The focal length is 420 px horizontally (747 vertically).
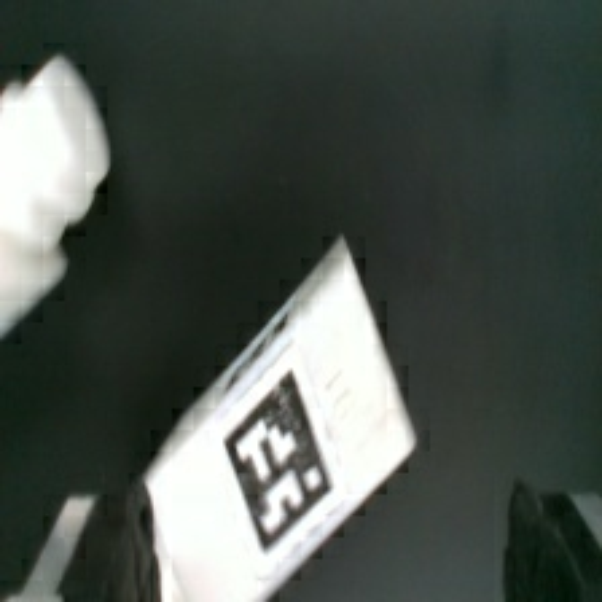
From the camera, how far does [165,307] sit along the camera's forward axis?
131 mm

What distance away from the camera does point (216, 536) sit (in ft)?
0.344

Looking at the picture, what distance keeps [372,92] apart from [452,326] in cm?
4.6

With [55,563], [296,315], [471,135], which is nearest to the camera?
[55,563]

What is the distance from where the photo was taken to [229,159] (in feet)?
0.412

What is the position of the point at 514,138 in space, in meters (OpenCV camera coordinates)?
(0.060, -0.025, 0.122)

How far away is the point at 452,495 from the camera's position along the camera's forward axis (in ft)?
0.435

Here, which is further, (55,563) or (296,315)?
(296,315)

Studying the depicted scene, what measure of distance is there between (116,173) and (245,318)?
45 millimetres

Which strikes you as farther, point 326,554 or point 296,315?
point 326,554

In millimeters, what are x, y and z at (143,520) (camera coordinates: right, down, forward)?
(-31, 24, 82)

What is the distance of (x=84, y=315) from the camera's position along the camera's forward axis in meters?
0.132

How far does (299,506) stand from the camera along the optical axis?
0.339 feet

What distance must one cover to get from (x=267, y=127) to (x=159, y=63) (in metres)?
0.033

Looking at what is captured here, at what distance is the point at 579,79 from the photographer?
120 mm

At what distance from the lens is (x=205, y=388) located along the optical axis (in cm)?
13.3

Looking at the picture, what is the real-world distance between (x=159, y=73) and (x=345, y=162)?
5.6 cm

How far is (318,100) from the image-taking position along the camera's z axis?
0.123 metres

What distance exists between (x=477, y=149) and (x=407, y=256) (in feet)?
0.085

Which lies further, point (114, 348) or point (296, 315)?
point (114, 348)

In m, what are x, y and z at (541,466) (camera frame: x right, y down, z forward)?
(0.072, 0.029, 0.130)

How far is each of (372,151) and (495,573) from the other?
0.084 m

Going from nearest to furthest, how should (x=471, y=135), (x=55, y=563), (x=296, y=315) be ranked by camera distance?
(x=55, y=563), (x=296, y=315), (x=471, y=135)
